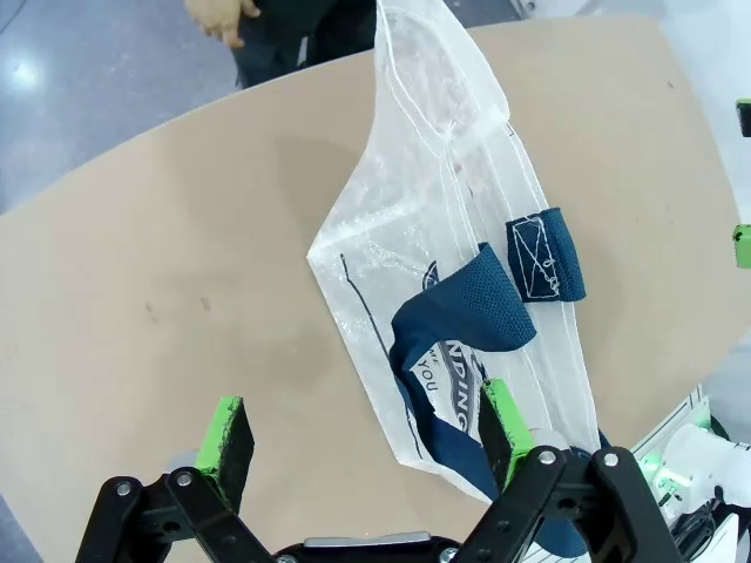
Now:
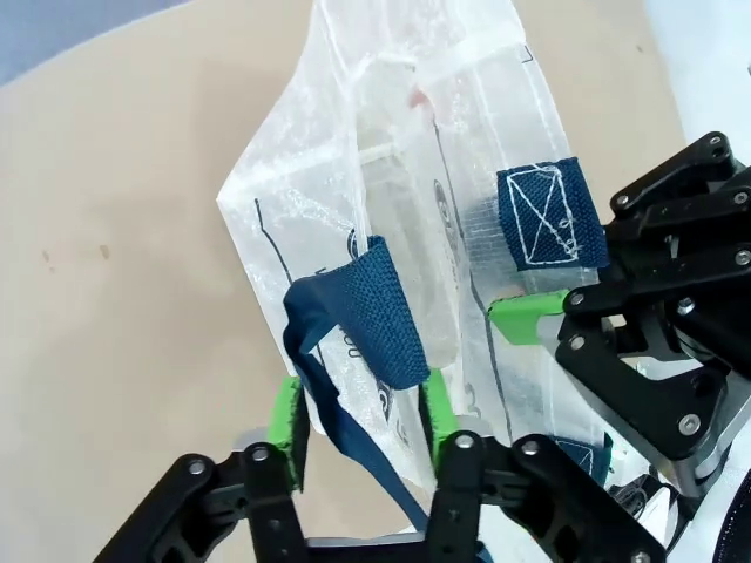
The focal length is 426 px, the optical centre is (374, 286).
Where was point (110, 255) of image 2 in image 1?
[209, 306]
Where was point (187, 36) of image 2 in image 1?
[265, 114]
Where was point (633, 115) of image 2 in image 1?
[669, 149]
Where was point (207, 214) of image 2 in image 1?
[295, 270]
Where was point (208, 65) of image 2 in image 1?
[287, 139]
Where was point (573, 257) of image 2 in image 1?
moved
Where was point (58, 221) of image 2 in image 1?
[159, 276]
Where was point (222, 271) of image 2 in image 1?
[311, 319]
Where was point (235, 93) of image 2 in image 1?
[313, 163]
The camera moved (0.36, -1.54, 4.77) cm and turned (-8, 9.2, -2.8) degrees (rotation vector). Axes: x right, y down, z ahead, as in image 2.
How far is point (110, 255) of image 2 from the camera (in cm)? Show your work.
Match in image 1: (209, 306)
Lens distortion: too large to triangulate
Depth ≈ 31.1 cm
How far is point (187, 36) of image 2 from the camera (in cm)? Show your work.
Match in image 1: (265, 114)
Lens distortion: too large to triangulate
Depth ≈ 30.5 cm
